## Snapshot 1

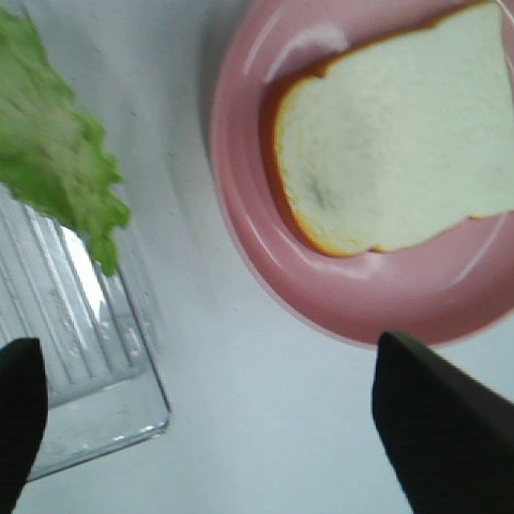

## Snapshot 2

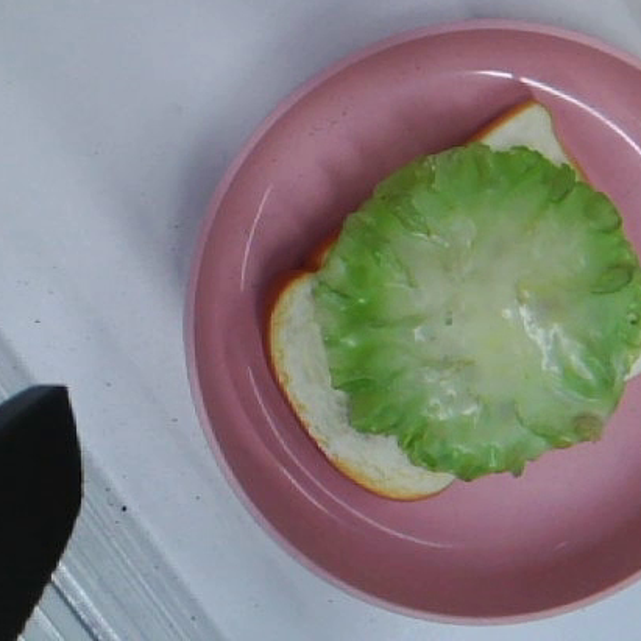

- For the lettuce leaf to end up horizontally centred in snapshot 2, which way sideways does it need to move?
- Left
